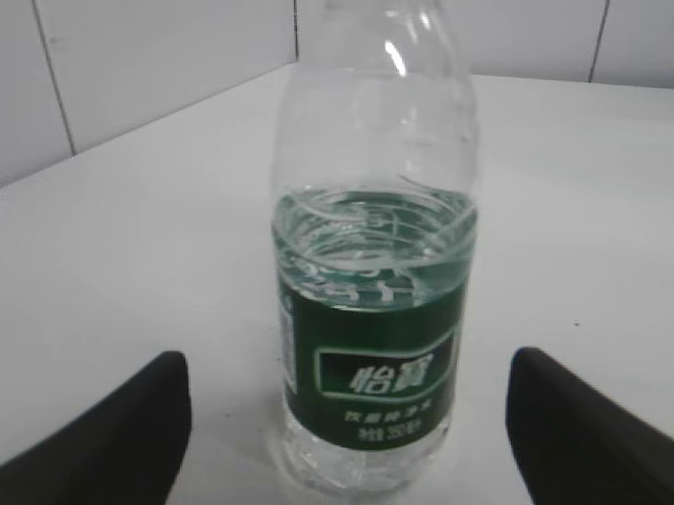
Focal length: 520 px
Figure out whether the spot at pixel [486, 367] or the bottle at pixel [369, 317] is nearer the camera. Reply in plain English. The nearer one is the bottle at pixel [369, 317].
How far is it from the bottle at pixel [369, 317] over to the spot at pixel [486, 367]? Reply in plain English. 11.6 centimetres
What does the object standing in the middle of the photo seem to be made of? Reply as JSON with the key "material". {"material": "clear plastic"}
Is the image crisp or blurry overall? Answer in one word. Blurry
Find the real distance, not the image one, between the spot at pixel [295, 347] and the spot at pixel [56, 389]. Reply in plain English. Just about 13.4 centimetres.
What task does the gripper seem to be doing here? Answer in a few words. Reaching to grasp a bottle
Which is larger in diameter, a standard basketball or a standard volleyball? A standard basketball is larger in diameter than a standard volleyball.
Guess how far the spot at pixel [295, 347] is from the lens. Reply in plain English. Estimated at 15.1 centimetres.
